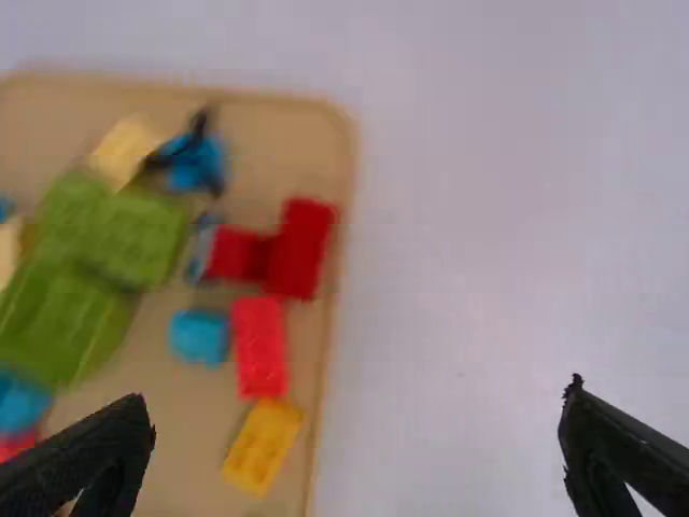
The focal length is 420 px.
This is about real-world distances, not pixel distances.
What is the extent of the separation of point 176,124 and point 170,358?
16.3cm

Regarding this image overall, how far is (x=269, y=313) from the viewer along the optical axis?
0.27 metres

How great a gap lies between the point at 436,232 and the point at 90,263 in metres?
0.23

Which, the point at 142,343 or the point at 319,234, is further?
the point at 142,343

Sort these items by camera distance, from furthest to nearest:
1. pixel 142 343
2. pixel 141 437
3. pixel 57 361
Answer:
pixel 142 343
pixel 57 361
pixel 141 437

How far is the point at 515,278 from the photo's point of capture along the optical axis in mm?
280

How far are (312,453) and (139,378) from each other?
130mm

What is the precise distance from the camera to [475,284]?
28.2cm

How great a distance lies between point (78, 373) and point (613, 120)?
1.251 ft

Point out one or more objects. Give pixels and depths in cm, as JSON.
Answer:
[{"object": "yellow brick", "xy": [261, 447], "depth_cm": 26.2}]

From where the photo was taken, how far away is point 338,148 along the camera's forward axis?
0.940 ft

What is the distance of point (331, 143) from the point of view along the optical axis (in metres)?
0.29

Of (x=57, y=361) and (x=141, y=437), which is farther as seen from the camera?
(x=57, y=361)

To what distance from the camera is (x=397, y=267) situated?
11.21 inches

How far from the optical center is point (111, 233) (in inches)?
10.56

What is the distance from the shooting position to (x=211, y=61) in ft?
0.97

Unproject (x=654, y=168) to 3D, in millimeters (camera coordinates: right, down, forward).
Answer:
(200, -63, 278)

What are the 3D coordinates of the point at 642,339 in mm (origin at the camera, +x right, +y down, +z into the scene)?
(190, 51, 274)
